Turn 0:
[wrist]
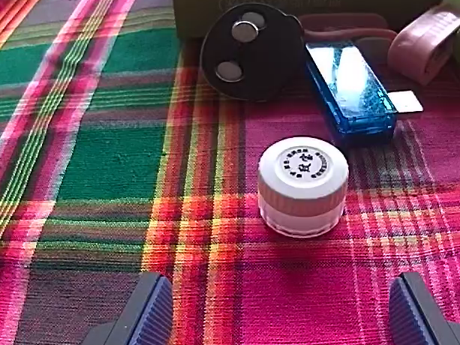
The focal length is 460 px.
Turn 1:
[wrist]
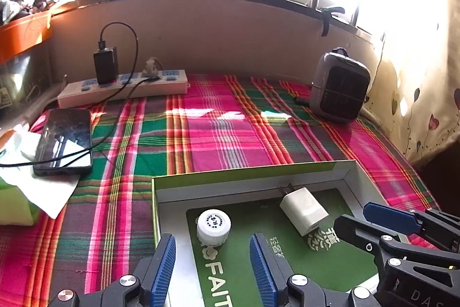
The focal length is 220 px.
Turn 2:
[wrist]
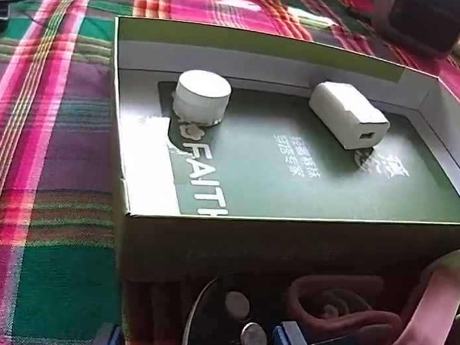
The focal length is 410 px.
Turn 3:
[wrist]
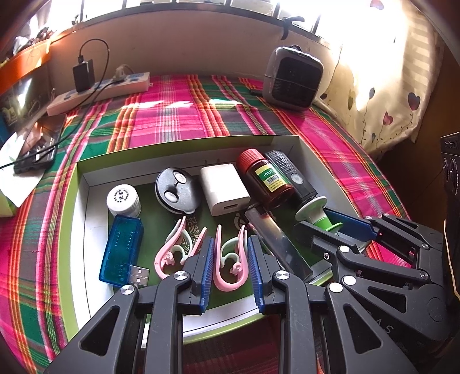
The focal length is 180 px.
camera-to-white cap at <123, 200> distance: 117 millimeters
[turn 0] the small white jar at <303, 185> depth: 129 millimeters
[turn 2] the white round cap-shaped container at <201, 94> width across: 26 millimeters
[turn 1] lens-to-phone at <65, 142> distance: 223 millimeters
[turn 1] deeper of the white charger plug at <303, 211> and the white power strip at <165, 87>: the white power strip
